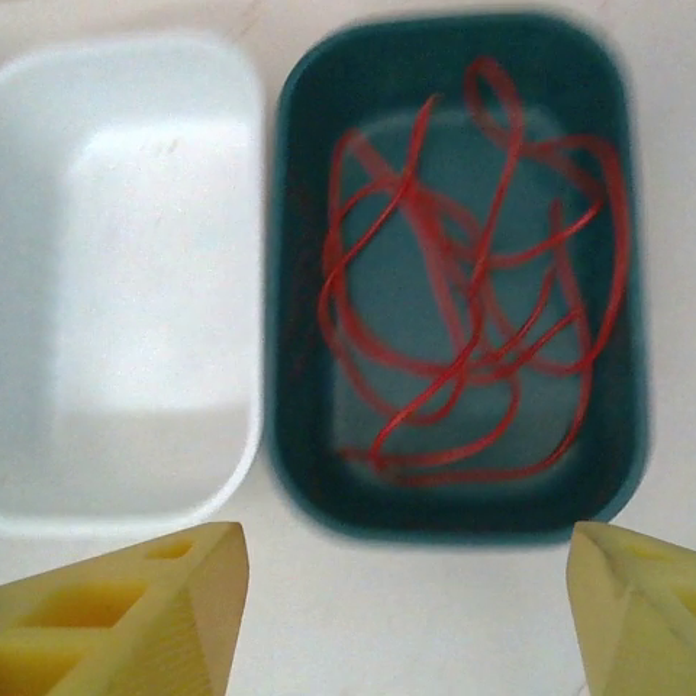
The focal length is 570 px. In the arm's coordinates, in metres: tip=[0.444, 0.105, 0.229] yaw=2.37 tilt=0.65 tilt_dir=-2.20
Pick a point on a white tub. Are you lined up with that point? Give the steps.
White tub: at (100, 276)
Spot straight below the gripper: (446, 481)
Gap right in the picture ≈ -0.206 m
Gap up in the picture ≈ 0.116 m
Picture right, in the arm's axes = (cos(yaw), sin(yaw)) = (cos(2.37), sin(2.37)) = (-0.717, 0.697)
Picture up, in the arm's axes = (-sin(yaw), cos(yaw)) = (-0.697, -0.717)
Move = gap right * picture right + gap up * picture up = -0.206 * (-0.717, 0.697) + 0.116 * (-0.697, -0.717) = (0.067, -0.227) m
New position = tip + move = (0.444, 0.105) + (0.067, -0.227) = (0.511, -0.122) m
Length of the move = sqrt(0.067^2 + (-0.227)^2) = 0.237 m
Lined up (within 0.02 m)? 0.237 >= 0.02, so no
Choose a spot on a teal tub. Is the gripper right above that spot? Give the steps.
Teal tub: at (286, 290)
Spot straight below the gripper: (446, 481)
Gap right in the picture ≈ -0.074 m
Gap up in the picture ≈ 0.090 m
Picture right, in the arm's axes = (cos(yaw), sin(yaw)) = (cos(2.37), sin(2.37)) = (-0.717, 0.697)
Picture up, in the arm's axes = (-sin(yaw), cos(yaw)) = (-0.697, -0.717)
Move = gap right * picture right + gap up * picture up = -0.074 * (-0.717, 0.697) + 0.090 * (-0.697, -0.717) = (-0.010, -0.116) m
New position = tip + move = (0.444, 0.105) + (-0.010, -0.116) = (0.434, -0.011) m
Length of the move = sqrt((-0.010)^2 + (-0.116)^2) = 0.116 m
Lined up (within 0.02 m)? 0.116 >= 0.02, so no
